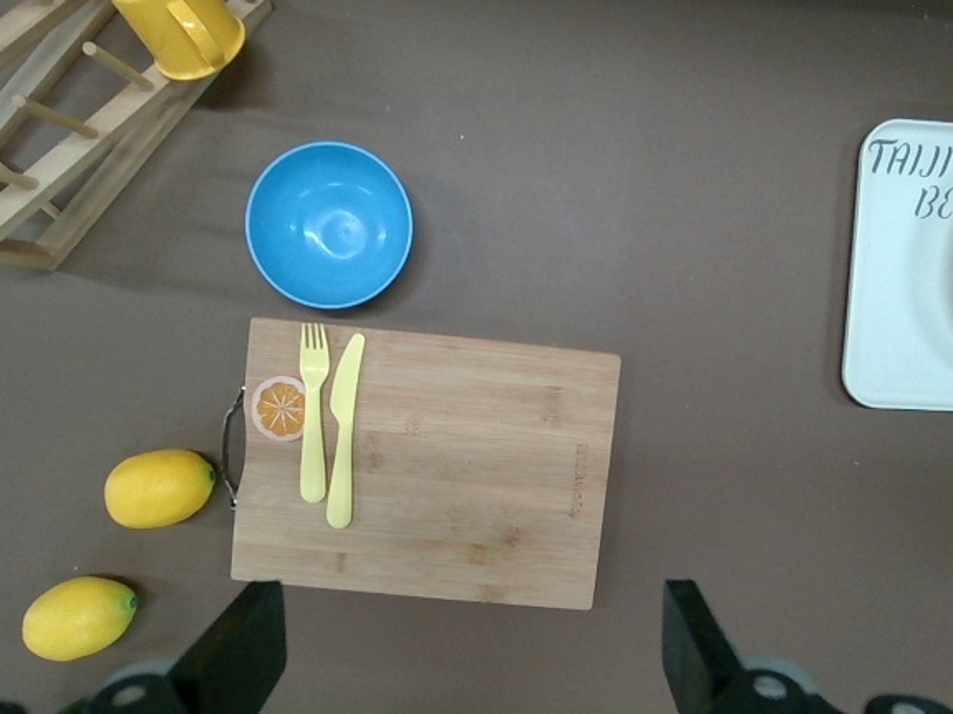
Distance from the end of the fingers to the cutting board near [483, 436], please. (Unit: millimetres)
roughly 413 mm
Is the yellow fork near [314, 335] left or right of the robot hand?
left
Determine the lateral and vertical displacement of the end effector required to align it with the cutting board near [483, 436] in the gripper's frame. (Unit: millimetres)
left: 20 mm, down: 50 mm
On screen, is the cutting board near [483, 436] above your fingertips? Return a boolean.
true
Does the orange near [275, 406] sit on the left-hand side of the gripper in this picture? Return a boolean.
true
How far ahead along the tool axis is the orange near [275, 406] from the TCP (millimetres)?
roughly 400 mm
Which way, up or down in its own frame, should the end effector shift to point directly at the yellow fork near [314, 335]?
up
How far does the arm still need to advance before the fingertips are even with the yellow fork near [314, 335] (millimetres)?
roughly 402 mm
